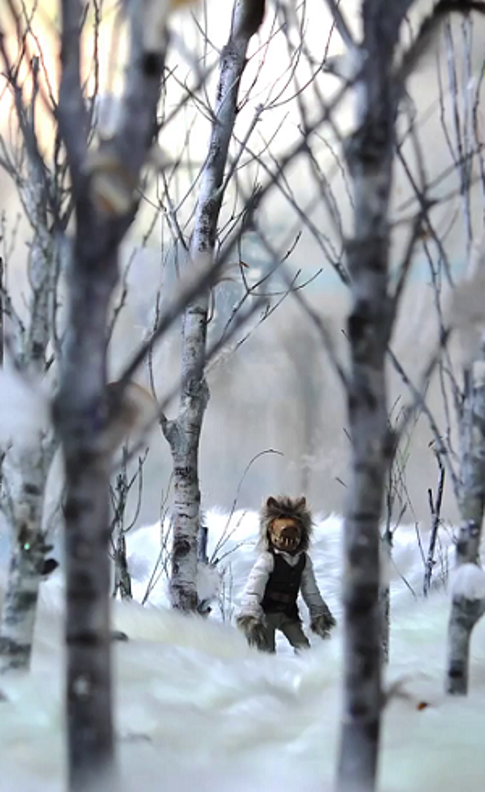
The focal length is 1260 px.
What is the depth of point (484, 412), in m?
0.873
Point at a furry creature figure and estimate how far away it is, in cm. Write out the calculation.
Pixel: (283, 579)
Edges: (274, 652), (286, 497)
Size in the image = √((286 − 274)² + (652 − 497)²) = 155 px
Physical size ≈ 16.0 cm
Distance from the camera = focal length × physical size ÷ size in the image = 1260 × 16.0 ÷ 155 = 130.1 cm
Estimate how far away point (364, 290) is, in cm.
74.0
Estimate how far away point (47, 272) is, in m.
0.870
